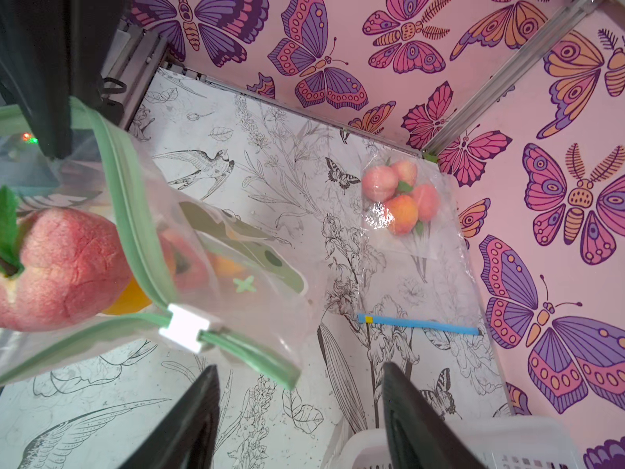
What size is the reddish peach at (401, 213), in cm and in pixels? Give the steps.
Actual size ≈ 7.0 cm
Edges: (399, 195), (404, 233)
Size in pixels = sqrt((404 - 399)^2 + (233 - 195)^2) = 38 px
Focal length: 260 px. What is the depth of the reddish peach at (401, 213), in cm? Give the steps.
Depth = focal length * actual size / size in pixels = 260 * 7.0 / 38 = 47.9 cm
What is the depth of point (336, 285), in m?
0.445
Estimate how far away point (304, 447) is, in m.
0.329
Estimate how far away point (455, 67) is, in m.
0.596
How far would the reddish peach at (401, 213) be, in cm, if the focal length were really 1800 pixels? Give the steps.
Depth = focal length * actual size / size in pixels = 1800 * 7.0 / 38 = 331.6 cm
